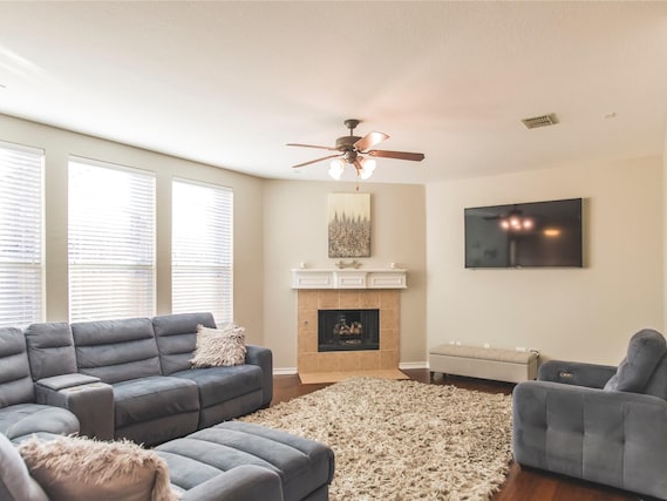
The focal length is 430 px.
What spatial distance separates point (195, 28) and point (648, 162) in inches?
190

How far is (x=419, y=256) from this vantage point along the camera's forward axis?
624 cm

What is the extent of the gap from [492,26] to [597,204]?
3.62 metres

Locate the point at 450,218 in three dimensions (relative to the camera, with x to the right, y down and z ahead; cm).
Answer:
(168, -45, 602)

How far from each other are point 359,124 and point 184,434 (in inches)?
118

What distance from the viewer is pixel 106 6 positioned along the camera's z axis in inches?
81.7

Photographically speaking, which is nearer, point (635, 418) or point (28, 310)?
point (635, 418)

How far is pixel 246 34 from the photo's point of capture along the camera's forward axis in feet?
7.57

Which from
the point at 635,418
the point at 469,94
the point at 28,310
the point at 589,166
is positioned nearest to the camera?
the point at 635,418

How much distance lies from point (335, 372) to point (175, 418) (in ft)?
8.90

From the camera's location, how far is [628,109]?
130 inches

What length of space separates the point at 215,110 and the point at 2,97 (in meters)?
1.53

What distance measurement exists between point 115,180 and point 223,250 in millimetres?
1577

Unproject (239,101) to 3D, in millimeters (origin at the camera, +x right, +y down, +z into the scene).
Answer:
(-707, -1125, 3237)

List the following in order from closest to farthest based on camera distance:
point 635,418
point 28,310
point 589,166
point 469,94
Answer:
point 635,418 → point 469,94 → point 28,310 → point 589,166

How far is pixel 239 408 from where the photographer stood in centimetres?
401

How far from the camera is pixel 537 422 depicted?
9.28 feet

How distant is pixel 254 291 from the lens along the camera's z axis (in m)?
5.86

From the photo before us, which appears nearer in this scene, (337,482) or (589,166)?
(337,482)

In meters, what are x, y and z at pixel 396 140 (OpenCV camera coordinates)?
(0.62, -1.08, 4.16)

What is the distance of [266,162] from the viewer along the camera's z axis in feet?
16.7

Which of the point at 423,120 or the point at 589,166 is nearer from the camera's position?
the point at 423,120

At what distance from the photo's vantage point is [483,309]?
5700 mm
